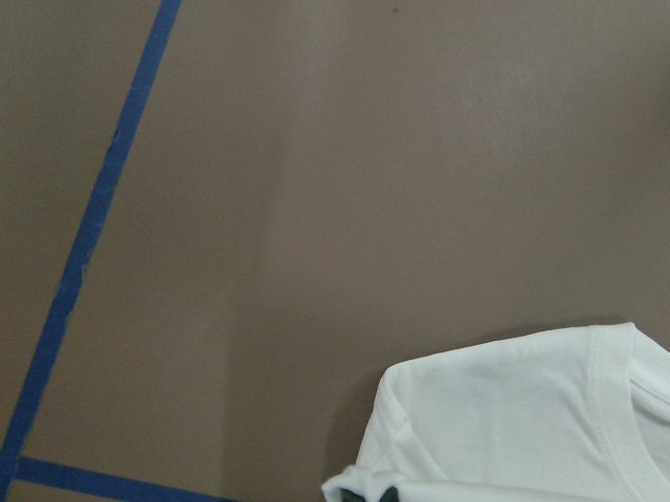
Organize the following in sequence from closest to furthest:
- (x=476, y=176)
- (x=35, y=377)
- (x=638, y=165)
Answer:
(x=35, y=377) → (x=476, y=176) → (x=638, y=165)

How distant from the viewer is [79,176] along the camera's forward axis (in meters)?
0.236

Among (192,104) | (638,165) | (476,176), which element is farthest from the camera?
(638,165)

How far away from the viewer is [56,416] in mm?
219

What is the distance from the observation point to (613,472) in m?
0.263

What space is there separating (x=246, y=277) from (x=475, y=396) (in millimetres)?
134

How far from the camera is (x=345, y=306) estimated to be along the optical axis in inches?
9.87

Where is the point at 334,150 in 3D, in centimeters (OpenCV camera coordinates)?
(-0.1, -5.6, 26.3)

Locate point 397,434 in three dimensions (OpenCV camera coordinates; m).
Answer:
(0.030, 0.089, 0.240)

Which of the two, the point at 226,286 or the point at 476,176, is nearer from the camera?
the point at 226,286

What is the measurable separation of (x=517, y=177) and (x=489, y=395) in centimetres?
12.4

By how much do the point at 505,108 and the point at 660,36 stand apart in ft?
0.430

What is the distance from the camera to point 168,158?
24.5 centimetres

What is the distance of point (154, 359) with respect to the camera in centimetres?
23.0

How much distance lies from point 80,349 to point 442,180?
0.203 meters

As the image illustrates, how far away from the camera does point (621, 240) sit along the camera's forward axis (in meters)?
0.289

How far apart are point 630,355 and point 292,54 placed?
9.97 inches

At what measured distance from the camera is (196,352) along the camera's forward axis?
9.20 inches

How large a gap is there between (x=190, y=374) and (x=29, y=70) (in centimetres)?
17.0

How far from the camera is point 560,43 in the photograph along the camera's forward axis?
0.302 m

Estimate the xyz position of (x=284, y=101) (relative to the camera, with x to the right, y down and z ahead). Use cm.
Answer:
(-2.8, -8.2, 26.1)
